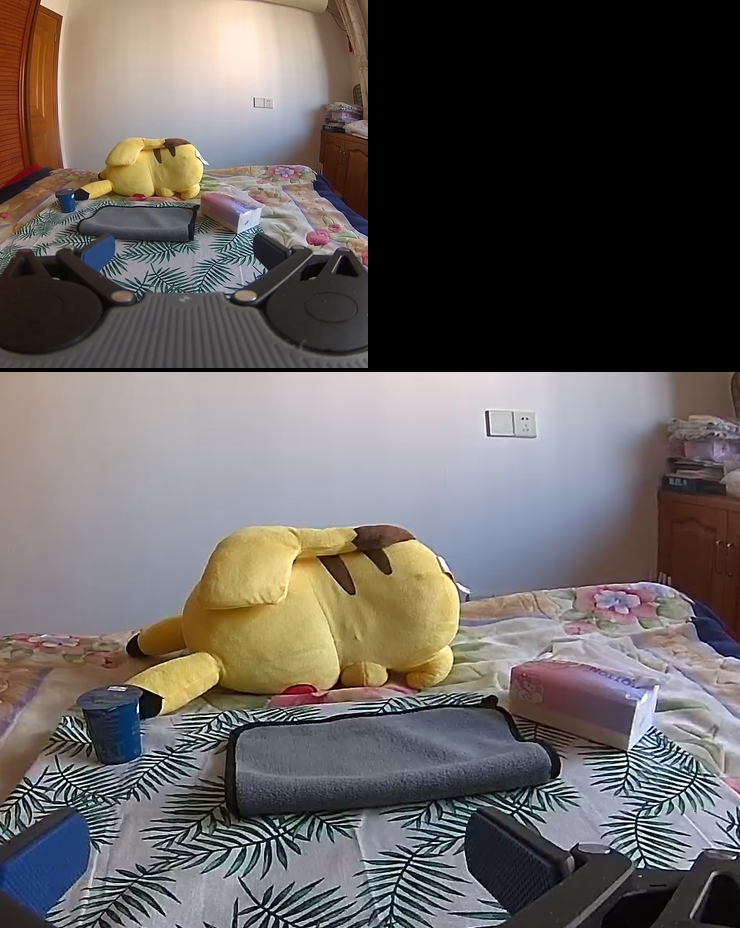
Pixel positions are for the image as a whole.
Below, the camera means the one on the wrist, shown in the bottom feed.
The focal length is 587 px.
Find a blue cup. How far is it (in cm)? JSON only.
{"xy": [113, 724], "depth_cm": 54.8}
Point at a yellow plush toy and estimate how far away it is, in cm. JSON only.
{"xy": [324, 619], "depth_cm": 75.0}
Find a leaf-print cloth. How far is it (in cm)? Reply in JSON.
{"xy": [276, 879], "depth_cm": 38.5}
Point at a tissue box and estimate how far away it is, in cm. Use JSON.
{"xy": [583, 702], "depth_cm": 53.3}
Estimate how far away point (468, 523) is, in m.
1.690
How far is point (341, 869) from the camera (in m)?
0.391
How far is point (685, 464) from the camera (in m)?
1.491
